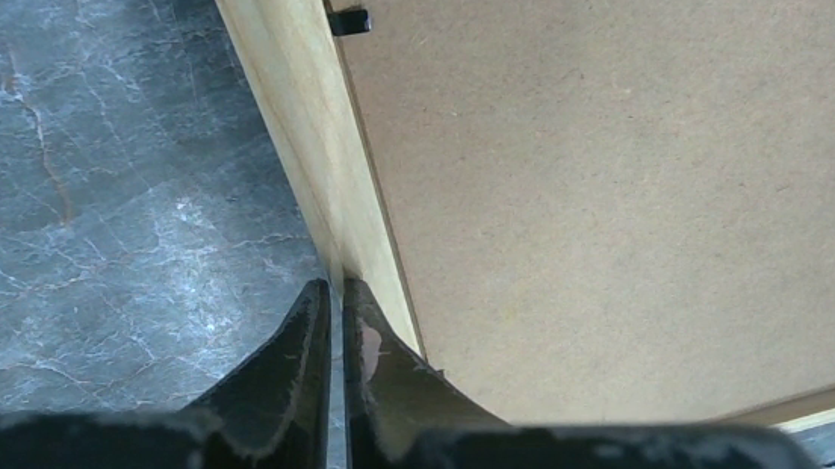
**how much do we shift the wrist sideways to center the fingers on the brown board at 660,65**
Right: 6.7 centimeters

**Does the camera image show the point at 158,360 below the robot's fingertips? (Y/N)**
Y

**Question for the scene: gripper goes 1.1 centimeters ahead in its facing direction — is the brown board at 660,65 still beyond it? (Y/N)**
Y

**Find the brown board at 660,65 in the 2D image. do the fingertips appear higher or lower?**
Lower

